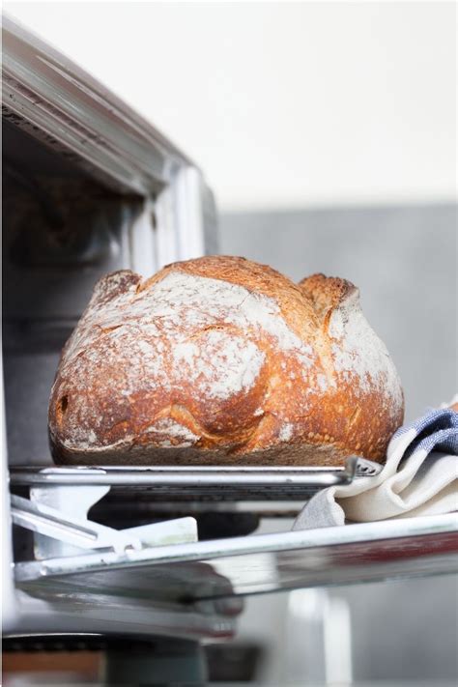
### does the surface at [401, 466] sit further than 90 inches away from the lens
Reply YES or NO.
NO

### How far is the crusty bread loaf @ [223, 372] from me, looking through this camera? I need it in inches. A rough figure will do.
approximately 42 inches

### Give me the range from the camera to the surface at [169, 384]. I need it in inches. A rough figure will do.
approximately 42 inches

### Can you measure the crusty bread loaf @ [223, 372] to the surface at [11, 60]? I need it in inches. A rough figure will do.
approximately 10 inches

